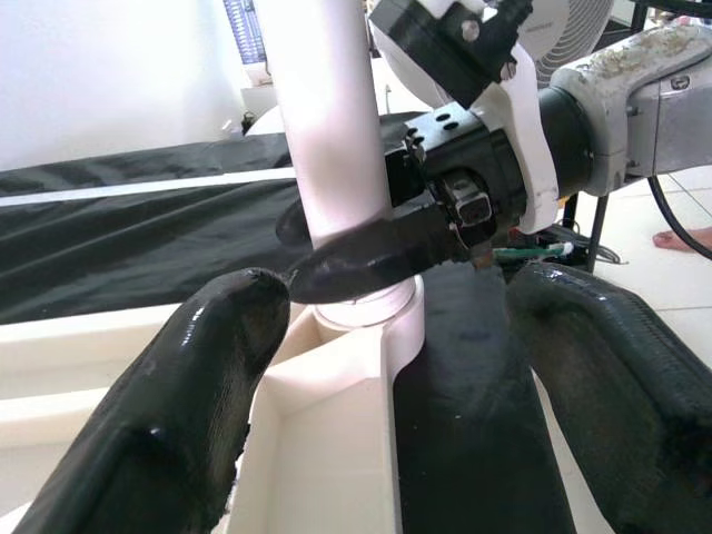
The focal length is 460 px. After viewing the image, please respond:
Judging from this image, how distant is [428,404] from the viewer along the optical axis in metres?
0.27

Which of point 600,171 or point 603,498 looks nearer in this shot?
point 603,498

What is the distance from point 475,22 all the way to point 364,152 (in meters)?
0.06

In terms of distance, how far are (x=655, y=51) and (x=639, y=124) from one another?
26 mm

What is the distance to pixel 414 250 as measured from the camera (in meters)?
0.18

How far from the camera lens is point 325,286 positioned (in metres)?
0.19

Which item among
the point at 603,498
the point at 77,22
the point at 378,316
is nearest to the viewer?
the point at 603,498

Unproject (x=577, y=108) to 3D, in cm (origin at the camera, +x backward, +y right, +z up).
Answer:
(-17.4, 8.5, 6.2)

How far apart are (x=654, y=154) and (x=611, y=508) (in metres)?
0.16

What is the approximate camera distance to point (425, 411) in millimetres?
266

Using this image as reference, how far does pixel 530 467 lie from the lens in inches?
8.90

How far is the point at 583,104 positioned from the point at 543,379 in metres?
0.13

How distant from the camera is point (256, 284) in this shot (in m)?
0.09

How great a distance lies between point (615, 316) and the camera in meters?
0.07

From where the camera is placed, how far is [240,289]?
0.276ft

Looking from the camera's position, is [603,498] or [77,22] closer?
[603,498]

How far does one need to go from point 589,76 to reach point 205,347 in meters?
0.17

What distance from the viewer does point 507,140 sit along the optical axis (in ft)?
0.54

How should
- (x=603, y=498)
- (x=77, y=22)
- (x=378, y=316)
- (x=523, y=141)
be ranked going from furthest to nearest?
(x=77, y=22) → (x=378, y=316) → (x=523, y=141) → (x=603, y=498)

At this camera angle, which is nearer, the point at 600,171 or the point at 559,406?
the point at 559,406

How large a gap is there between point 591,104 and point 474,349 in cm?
17.0

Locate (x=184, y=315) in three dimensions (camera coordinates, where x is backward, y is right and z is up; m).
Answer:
(-0.074, -0.029, -0.008)

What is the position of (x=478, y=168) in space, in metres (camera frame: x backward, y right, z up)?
(-0.169, 0.045, 0.038)
